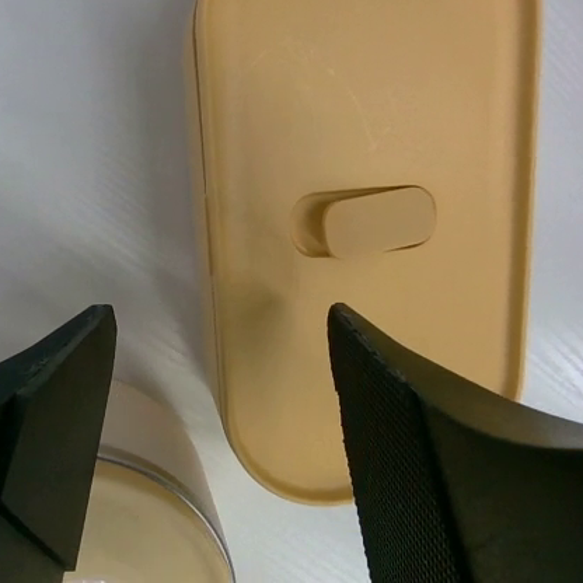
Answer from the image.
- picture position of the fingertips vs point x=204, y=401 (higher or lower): Higher
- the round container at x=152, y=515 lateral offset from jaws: Left: 1.7 cm
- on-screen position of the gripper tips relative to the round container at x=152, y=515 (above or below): Above
